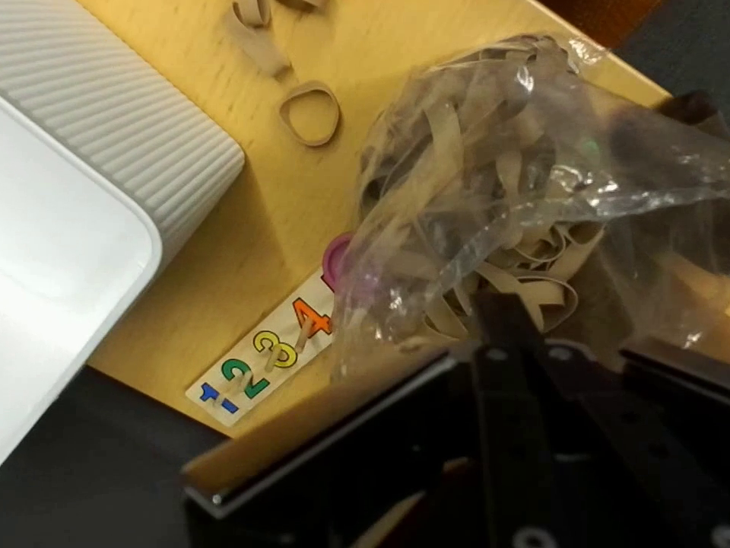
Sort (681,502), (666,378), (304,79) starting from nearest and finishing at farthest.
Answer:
(681,502) → (666,378) → (304,79)

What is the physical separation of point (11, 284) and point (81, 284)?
66 millimetres

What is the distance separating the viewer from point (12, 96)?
26.6 cm

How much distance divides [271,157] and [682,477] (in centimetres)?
37.9

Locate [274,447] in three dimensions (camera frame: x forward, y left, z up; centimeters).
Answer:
(9.8, 1.6, -3.0)

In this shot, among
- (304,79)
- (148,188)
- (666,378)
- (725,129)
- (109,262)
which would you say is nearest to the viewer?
(666,378)

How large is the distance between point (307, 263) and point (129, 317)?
174 mm

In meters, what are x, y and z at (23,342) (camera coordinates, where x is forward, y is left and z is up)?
(0.523, 0.305, -0.062)

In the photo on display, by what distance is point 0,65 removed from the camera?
0.275 m

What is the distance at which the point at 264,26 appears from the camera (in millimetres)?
379

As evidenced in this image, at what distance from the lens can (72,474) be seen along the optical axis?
1.855 feet

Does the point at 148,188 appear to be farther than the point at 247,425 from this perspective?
No

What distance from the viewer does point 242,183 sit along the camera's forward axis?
433 mm

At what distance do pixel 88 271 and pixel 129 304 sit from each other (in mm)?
221

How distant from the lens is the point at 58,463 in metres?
0.563

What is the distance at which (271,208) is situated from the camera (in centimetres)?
43.8

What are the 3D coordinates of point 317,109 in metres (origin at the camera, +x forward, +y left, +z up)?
(0.398, 0.033, 0.116)

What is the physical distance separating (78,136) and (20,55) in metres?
0.057

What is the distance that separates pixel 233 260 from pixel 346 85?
0.170 m

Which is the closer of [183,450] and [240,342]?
[240,342]

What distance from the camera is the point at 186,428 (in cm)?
54.5

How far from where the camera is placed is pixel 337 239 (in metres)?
0.386

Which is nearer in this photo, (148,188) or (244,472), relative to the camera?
(244,472)
